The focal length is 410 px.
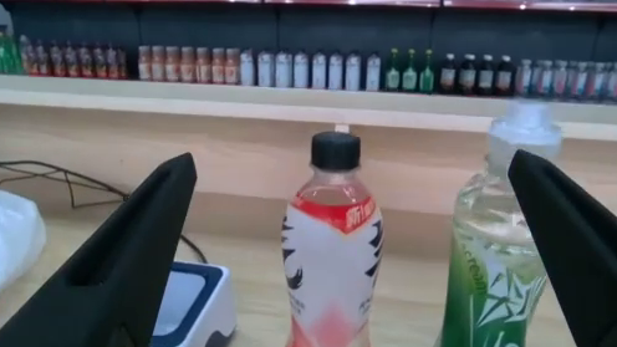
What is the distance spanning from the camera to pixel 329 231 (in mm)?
238

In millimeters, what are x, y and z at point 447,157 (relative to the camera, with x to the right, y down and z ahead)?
(196, -23, 565)

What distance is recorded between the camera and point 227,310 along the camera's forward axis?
36.4 cm

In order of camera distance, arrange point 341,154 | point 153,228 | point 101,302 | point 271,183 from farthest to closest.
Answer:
point 271,183 → point 341,154 → point 153,228 → point 101,302

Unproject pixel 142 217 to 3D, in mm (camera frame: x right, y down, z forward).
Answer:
(-38, 10, 95)

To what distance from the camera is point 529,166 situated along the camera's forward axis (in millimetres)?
112

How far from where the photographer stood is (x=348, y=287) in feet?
0.826

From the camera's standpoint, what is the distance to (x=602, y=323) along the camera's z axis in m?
0.079

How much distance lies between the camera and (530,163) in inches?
4.44

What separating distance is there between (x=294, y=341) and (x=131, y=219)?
0.731ft

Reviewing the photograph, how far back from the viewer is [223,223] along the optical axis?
595 millimetres

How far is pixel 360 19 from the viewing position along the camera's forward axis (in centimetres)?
162.0

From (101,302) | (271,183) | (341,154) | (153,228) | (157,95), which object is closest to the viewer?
(101,302)

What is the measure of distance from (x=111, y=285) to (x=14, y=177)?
32.10 inches

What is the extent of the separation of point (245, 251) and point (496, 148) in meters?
0.363

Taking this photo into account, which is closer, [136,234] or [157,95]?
[136,234]

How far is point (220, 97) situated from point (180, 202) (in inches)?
18.32

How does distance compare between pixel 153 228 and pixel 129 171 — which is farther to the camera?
pixel 129 171

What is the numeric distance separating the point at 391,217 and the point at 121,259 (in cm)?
53.8

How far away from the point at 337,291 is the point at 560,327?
28.4cm

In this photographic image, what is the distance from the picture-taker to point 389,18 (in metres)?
1.607

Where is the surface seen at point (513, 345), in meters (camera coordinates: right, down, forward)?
(0.143, 0.120, 0.273)

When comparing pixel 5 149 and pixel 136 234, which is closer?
pixel 136 234
